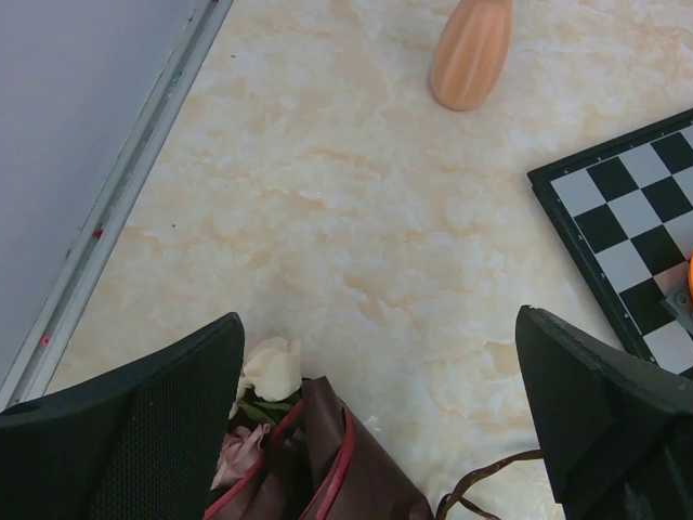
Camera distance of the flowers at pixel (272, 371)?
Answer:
31.6 cm
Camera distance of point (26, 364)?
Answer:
36.2 cm
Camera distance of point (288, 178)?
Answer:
40.4 cm
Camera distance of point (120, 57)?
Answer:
41.0 cm
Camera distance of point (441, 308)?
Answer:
36.9 cm
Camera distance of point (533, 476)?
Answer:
33.0 cm
